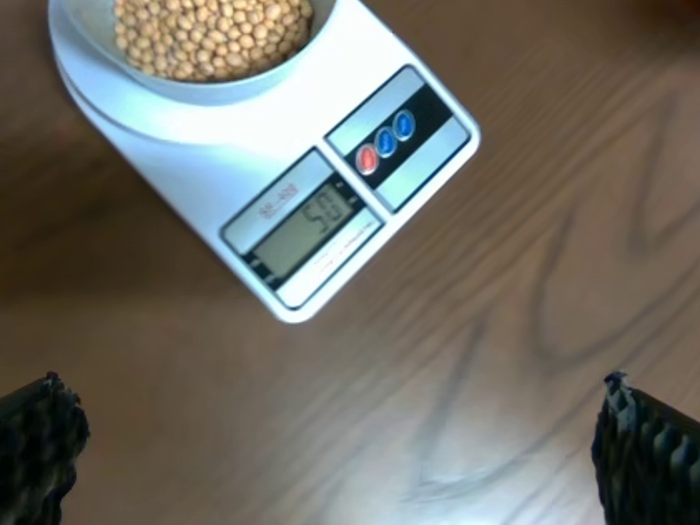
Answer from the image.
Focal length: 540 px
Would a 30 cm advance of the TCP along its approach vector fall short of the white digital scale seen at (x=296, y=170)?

no

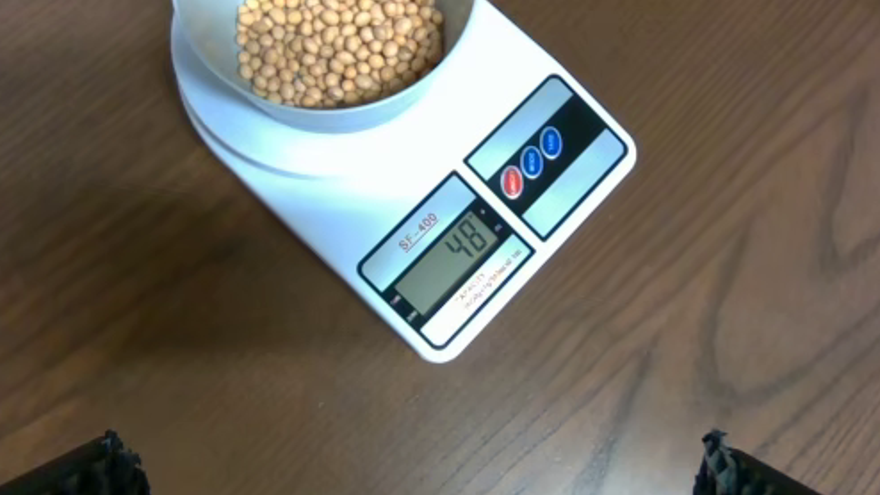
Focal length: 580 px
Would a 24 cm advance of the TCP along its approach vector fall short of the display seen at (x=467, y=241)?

no

